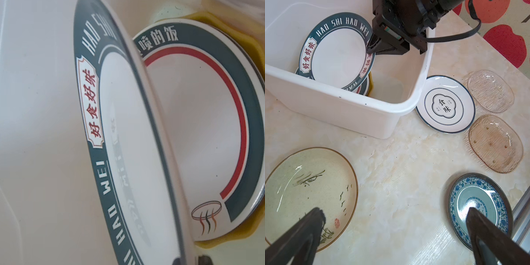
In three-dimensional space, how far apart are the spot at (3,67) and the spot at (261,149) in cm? Approx. 21.2 centimetres
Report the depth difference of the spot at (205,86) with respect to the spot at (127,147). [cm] Approx. 3.3 centimetres
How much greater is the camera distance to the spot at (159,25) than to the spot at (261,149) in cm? Approx. 4.9 centimetres
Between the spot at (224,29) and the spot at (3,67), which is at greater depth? The spot at (3,67)
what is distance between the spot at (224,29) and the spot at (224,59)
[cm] Approx. 2.3 centimetres
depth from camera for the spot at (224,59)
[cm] Approx. 17.5 centimetres
